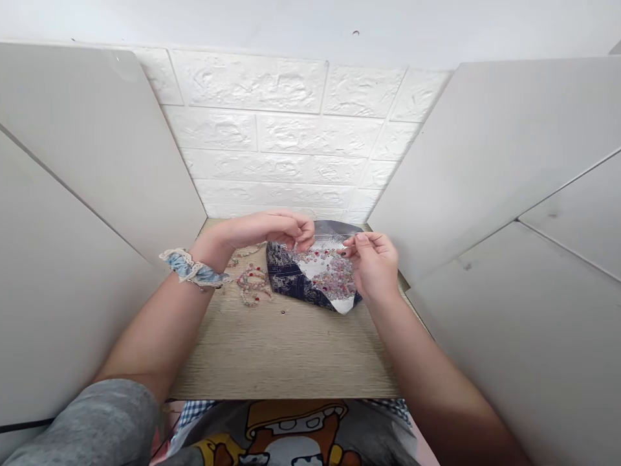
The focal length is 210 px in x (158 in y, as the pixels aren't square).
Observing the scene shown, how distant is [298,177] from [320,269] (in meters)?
0.240

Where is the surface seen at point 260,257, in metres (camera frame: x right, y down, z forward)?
(-0.099, 0.063, 0.399)

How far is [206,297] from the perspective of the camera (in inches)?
8.70

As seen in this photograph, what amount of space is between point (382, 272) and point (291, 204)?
28.7 cm

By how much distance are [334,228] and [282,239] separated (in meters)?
0.196

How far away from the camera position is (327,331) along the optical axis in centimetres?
30.6

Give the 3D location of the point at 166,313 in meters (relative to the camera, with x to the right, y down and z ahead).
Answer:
(-0.144, 0.107, 0.192)

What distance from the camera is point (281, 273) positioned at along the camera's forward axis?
34.1cm

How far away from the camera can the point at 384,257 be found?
0.266 meters

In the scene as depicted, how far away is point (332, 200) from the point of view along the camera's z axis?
1.526 ft

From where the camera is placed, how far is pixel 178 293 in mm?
199

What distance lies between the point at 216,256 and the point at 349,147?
31.7cm

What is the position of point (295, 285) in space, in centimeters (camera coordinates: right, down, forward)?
(-2.4, 11.2, 32.9)

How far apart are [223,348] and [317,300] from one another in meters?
0.153

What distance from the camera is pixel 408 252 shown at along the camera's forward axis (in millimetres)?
360

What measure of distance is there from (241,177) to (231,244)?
241 mm

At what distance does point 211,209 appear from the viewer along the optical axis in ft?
1.513

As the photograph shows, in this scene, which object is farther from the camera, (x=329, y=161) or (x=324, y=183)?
(x=324, y=183)

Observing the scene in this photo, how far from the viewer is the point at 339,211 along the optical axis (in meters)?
0.495
